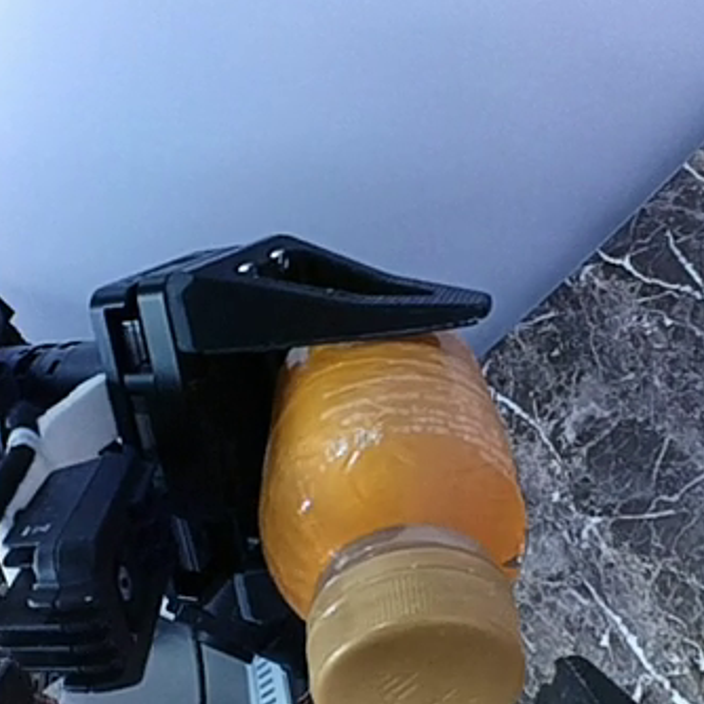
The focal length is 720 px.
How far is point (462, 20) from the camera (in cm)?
55.1
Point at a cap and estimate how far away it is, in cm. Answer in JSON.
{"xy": [416, 658], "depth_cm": 11.0}
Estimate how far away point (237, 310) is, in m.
0.18
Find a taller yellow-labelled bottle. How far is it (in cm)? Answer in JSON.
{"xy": [393, 511], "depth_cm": 13.5}
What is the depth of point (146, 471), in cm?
16.3
